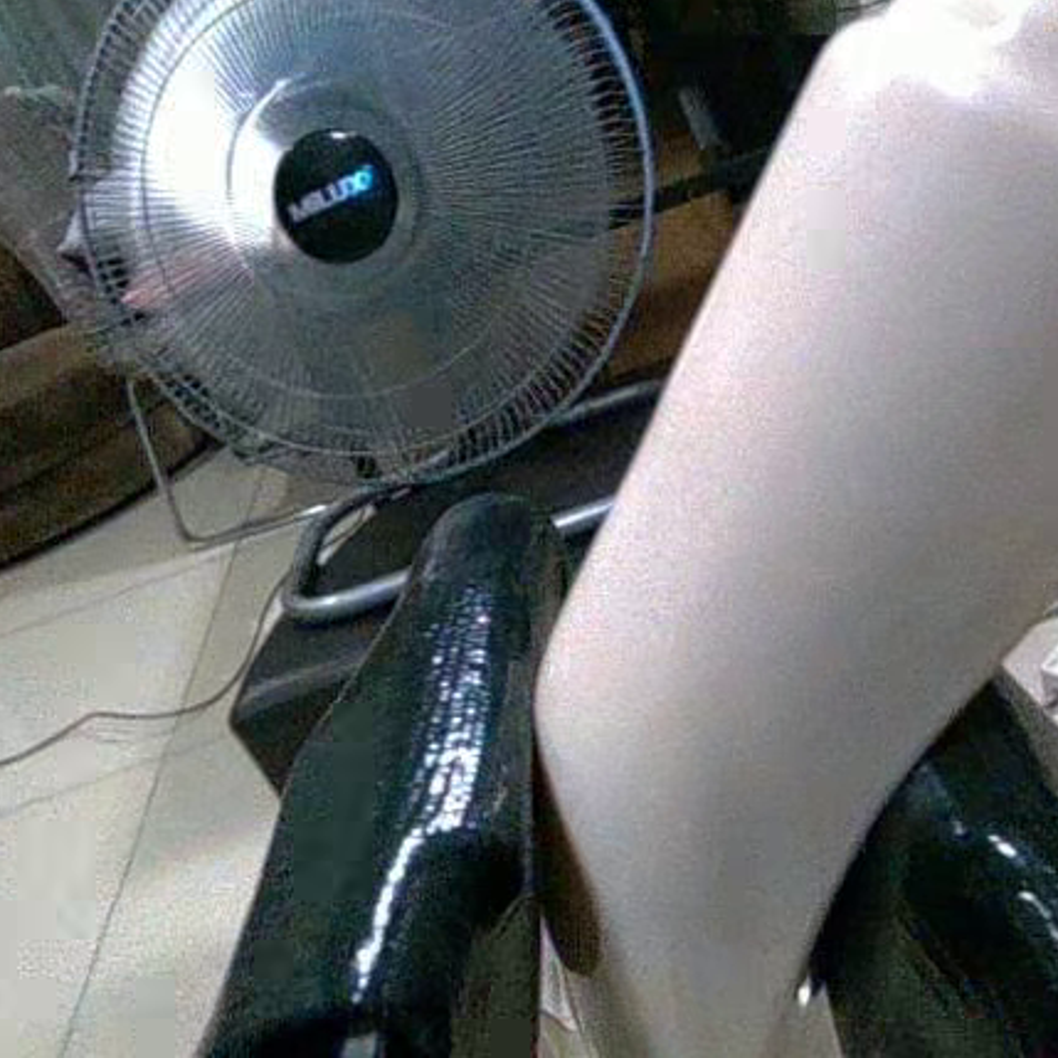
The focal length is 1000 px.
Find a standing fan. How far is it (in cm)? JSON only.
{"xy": [361, 208], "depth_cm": 72.7}
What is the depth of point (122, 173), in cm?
75.6
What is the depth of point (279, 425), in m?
0.79
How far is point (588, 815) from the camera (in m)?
0.06
